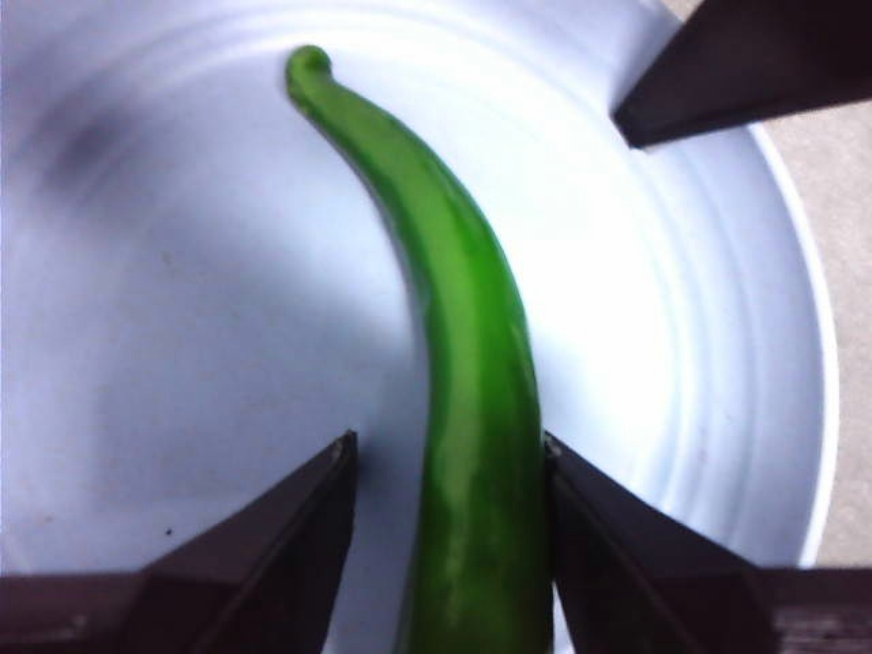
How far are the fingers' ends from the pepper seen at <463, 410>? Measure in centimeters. 2.1
